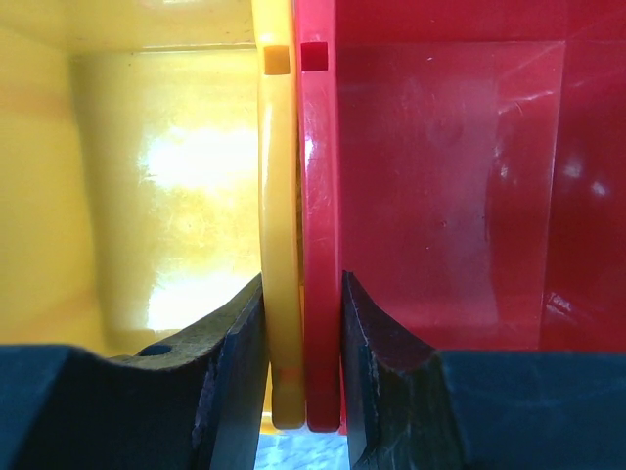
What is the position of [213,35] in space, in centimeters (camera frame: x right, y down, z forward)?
(-4.6, -8.6, 16.6)

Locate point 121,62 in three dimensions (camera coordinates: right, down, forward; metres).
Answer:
(-0.091, -0.078, 0.175)

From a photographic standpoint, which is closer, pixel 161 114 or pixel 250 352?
pixel 250 352

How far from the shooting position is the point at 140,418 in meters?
0.030

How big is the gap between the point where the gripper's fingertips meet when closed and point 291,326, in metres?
0.043

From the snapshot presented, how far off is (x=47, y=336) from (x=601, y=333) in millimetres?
260

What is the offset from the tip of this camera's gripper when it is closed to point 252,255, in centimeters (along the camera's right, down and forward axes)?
(-2.7, -0.8, 3.7)

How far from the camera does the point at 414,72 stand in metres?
0.176

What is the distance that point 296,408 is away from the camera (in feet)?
0.362

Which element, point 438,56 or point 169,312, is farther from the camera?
point 169,312

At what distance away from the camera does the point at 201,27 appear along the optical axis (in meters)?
0.163

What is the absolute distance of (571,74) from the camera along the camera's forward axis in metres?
0.174

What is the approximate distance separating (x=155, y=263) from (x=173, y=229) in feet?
0.066

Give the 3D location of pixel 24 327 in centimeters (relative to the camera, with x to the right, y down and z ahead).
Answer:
(-13.3, 4.2, 17.1)

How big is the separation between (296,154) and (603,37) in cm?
15.3

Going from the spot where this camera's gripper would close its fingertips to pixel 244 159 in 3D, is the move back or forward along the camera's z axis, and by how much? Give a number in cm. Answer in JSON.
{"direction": "forward", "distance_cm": 3.0}

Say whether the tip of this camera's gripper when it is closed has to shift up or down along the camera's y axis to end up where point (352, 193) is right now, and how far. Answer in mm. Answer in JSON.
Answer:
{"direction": "up", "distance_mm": 38}

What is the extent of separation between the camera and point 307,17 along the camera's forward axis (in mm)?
97

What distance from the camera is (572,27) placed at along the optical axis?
0.165m

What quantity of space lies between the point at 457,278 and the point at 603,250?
6.6 centimetres

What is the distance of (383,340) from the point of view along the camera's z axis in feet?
0.272

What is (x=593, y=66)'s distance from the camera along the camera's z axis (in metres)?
0.166

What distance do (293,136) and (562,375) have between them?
8.4 centimetres

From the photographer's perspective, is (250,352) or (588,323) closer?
(250,352)
